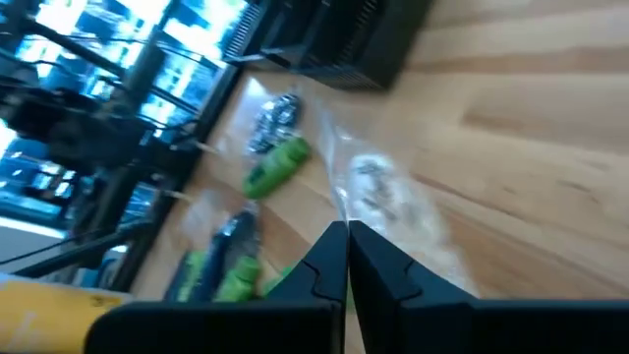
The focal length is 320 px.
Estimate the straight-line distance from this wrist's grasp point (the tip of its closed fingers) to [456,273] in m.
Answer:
0.12

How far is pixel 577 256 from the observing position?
0.15m

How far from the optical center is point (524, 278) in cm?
16.6

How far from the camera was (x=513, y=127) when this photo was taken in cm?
20.1

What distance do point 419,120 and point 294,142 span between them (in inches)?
5.44

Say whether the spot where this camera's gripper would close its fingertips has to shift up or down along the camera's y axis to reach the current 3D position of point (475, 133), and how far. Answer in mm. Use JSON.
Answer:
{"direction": "up", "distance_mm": 49}

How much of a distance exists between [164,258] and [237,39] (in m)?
0.41

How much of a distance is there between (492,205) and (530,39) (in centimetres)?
12.0

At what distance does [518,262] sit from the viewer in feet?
0.56

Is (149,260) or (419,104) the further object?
(149,260)

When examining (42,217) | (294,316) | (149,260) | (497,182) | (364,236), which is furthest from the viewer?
(42,217)

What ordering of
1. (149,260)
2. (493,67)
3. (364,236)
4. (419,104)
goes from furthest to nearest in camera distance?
(149,260) > (419,104) > (493,67) > (364,236)

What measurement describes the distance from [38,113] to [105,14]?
2.94m

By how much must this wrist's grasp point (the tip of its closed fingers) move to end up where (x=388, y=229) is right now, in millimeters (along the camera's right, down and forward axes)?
(40, 21, 130)

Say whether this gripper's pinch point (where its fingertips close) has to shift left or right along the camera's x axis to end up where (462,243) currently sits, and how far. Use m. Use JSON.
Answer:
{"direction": "right", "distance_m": 0.076}

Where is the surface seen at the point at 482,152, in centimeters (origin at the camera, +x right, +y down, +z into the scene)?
(10.6, -1.6, 21.0)

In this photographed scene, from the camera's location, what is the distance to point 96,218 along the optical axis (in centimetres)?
86.6

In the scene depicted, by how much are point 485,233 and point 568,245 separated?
4.1 cm

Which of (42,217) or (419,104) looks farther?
(42,217)

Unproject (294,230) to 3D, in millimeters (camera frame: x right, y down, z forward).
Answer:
(-27, 54, 321)

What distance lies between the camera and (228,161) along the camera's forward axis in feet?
1.69

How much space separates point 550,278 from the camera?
0.16 m

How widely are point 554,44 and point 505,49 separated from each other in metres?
0.03

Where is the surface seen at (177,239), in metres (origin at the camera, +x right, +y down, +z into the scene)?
(-0.244, 0.106, 0.539)

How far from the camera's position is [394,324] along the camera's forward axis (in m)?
0.06

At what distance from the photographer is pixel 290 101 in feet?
1.40

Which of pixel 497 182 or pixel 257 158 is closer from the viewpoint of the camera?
pixel 497 182
